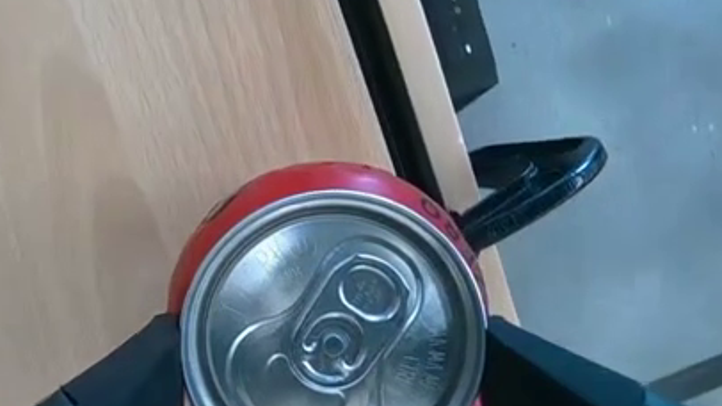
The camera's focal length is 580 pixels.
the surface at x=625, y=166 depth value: 127.3 centimetres
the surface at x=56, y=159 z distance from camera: 20.1 centimetres
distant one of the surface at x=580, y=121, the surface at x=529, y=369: The surface at x=580, y=121
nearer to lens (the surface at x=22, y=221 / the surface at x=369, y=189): The surface at x=369, y=189
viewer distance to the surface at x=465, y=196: 27.0 centimetres
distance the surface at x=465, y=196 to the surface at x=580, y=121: 106.4 centimetres
